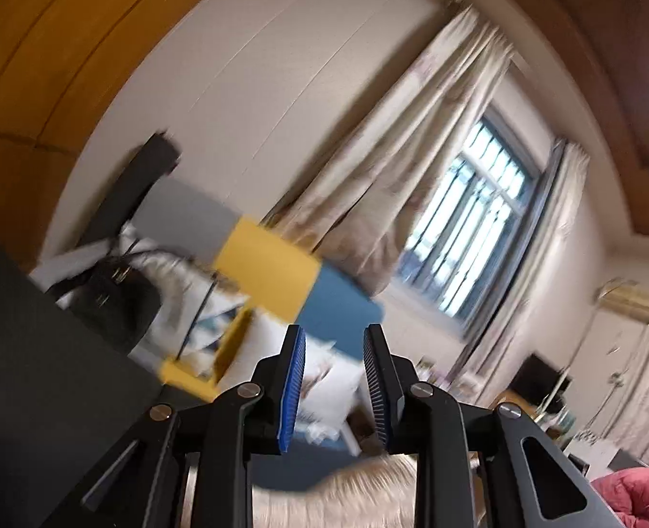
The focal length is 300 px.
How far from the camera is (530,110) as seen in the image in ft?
5.175

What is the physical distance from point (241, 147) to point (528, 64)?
192.9 centimetres

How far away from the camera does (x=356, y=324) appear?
1.247 meters

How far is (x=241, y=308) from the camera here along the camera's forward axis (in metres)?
1.016

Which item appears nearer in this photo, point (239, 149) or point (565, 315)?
point (239, 149)

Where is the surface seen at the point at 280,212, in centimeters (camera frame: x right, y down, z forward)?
(-18.5, -21.5, 123.8)

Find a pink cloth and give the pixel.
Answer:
(635, 495)

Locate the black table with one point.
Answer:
(24,370)

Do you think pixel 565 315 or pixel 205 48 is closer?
pixel 205 48

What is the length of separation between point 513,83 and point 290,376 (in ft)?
7.606

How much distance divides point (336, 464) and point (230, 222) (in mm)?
887

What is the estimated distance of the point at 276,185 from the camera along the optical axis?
1.216m

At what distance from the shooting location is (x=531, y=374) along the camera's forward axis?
2055 mm

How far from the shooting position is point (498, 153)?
1.703m

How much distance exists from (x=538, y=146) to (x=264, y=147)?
76.81 inches

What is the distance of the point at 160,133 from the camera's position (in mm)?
1026

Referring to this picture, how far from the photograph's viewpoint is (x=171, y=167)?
1.054 metres

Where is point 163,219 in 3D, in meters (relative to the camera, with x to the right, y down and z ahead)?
(-0.600, -0.162, 0.981)

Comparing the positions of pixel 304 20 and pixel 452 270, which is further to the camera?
pixel 452 270
